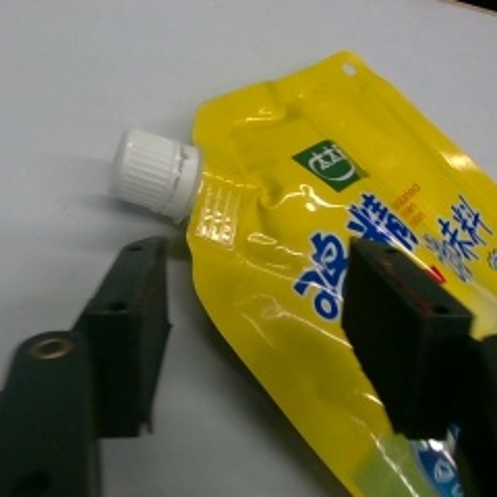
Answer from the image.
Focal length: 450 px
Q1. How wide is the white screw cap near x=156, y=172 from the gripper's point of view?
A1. The white screw cap near x=156, y=172: about 1.8 centimeters.

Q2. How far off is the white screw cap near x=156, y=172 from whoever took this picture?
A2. It's about 10.8 centimeters away.

